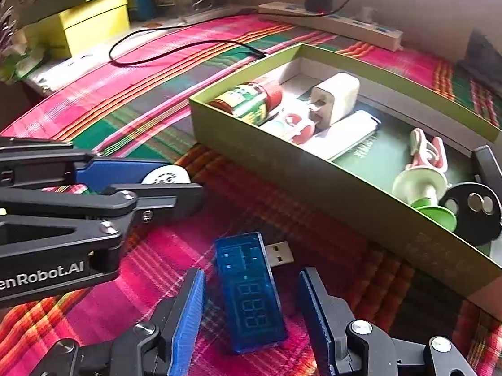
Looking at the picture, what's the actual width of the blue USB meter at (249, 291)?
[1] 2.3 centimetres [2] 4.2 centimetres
[1]

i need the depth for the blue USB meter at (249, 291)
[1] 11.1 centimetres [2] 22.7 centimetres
[1]

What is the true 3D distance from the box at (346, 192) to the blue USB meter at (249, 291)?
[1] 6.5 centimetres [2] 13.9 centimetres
[1]

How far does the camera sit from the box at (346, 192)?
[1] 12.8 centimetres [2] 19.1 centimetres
[1]

